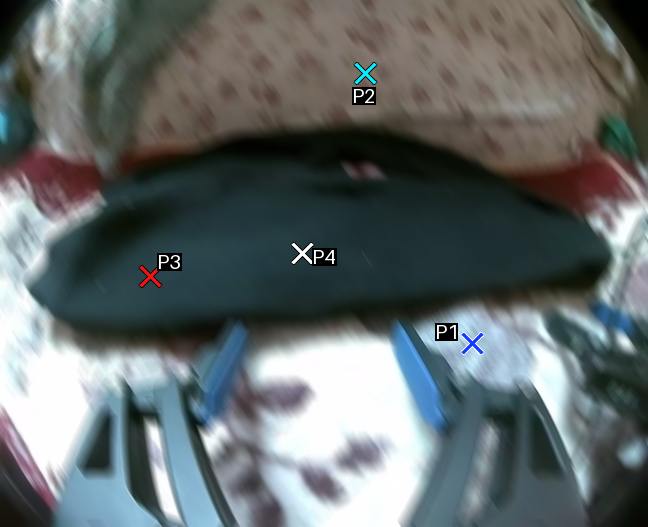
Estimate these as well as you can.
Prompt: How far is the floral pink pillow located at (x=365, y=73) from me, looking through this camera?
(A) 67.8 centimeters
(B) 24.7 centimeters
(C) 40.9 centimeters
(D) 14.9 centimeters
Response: B

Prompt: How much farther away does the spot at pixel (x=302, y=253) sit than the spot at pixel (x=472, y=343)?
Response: 3.5 centimeters.

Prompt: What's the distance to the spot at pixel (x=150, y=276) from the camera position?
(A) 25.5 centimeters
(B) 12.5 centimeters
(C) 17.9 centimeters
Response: B

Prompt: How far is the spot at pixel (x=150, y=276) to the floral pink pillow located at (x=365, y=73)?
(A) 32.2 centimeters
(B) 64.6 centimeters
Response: A

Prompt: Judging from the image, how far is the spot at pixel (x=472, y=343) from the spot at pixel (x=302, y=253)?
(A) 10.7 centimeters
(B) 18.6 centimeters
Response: A

